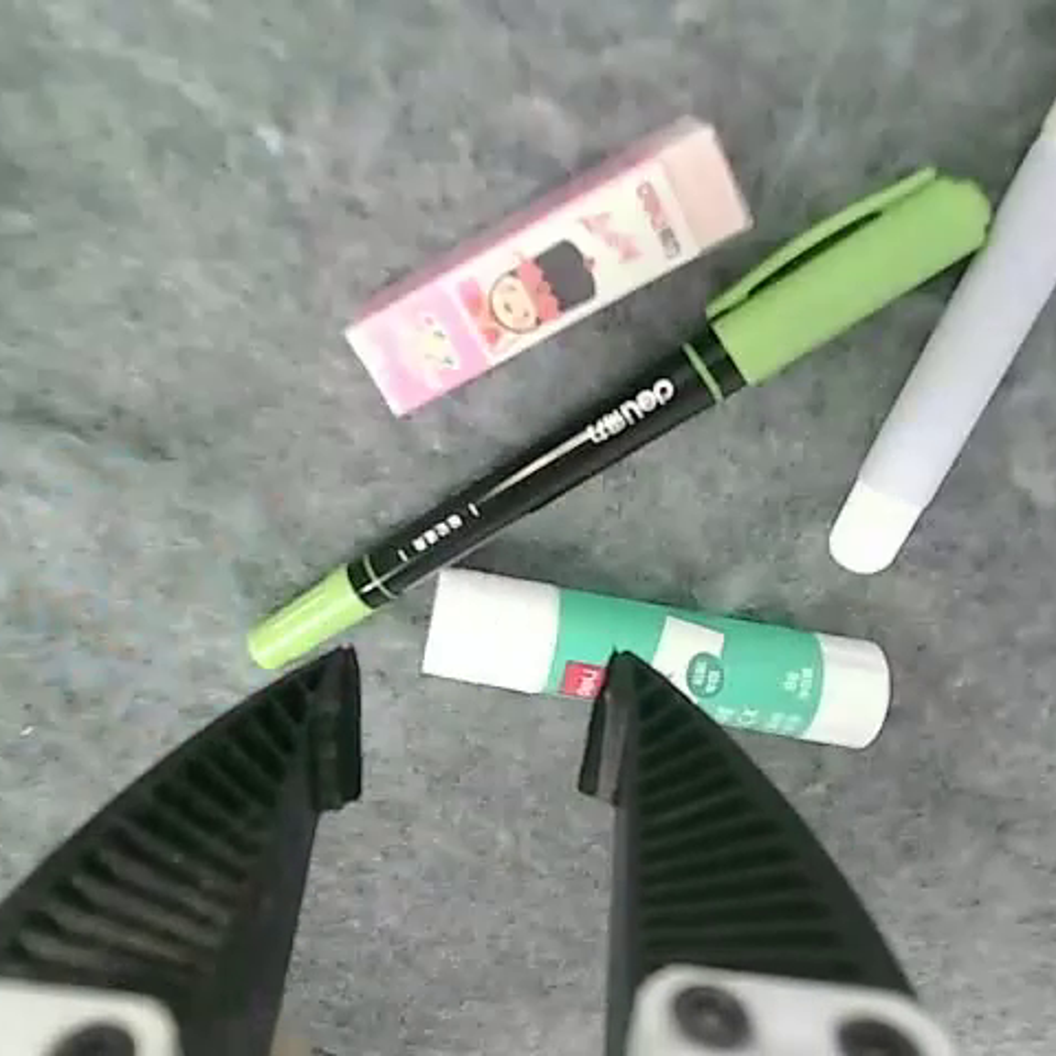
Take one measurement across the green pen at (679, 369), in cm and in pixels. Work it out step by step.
Real size ≈ 13.5 cm
Edge pixels: (275, 610), (979, 192)
Apparent size = √((979 − 275)² + (610 − 192)²) = 819 px
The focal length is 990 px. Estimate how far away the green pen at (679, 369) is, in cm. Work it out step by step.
Distance from the camera = focal length × real size ÷ apparent size = 990 × 13.5 ÷ 819 = 16.3 cm
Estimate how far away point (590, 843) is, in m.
0.214
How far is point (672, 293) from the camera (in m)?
0.160
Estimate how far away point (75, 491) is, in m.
0.179
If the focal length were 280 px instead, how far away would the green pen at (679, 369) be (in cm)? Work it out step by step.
Distance from the camera = focal length × real size ÷ apparent size = 280 × 13.5 ÷ 819 = 4.6 cm
